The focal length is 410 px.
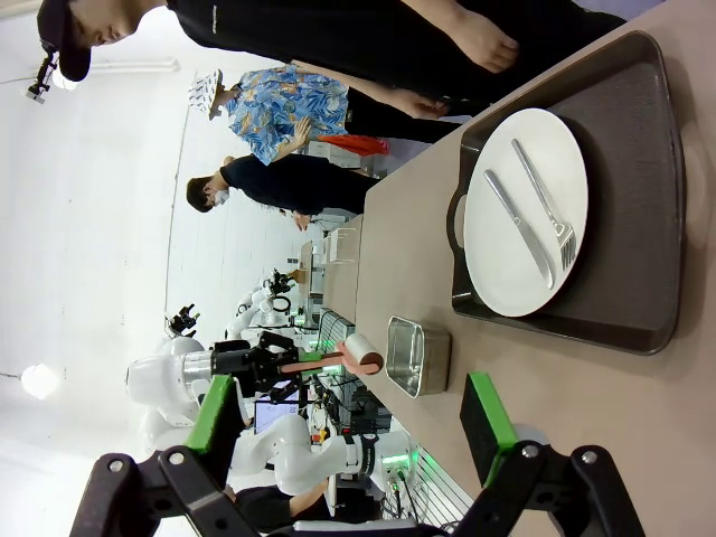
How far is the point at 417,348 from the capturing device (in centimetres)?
77.2

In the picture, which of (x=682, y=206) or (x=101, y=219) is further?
(x=101, y=219)

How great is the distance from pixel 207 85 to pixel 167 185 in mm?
2287

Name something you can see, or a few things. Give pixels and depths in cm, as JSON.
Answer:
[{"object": "dark handled tray", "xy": [638, 200], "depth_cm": 31.0}, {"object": "white plate", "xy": [502, 224], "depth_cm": 51.8}]

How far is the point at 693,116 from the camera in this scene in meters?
0.24

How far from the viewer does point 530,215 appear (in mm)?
460

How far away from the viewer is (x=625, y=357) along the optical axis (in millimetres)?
317

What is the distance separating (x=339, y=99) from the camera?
189.9 centimetres

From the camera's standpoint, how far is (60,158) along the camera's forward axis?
3.46 m

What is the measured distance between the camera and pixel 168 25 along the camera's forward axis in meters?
3.52

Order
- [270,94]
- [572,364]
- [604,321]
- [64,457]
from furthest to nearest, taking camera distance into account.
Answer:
[64,457]
[270,94]
[572,364]
[604,321]

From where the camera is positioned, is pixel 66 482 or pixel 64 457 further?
pixel 64 457

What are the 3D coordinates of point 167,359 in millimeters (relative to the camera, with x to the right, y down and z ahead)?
(-326, 142, 625)

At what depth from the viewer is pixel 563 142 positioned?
394 millimetres

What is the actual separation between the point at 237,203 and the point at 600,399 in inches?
162.54

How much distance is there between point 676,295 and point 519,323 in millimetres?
222

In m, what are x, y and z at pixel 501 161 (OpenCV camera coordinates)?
(0.196, -0.158, 0.524)

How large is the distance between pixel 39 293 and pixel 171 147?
2182 mm
